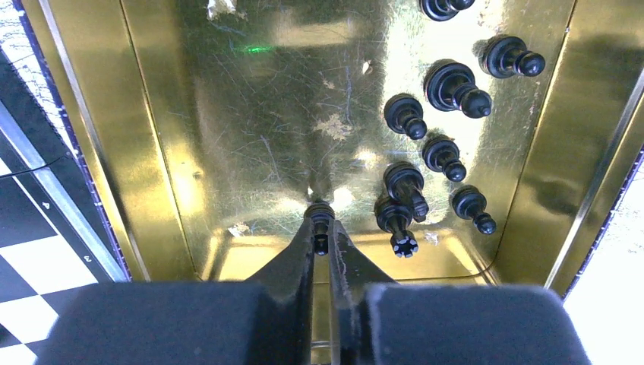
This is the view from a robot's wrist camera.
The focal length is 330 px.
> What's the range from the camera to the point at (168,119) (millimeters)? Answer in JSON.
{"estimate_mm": 138}
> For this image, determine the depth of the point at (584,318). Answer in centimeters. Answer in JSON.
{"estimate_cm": 22.4}
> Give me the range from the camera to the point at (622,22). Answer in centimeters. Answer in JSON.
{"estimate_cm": 10.6}
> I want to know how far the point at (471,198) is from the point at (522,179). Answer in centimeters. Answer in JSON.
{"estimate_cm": 2.7}
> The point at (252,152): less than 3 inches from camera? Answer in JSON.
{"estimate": false}
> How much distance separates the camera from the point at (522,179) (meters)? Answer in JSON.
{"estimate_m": 0.159}
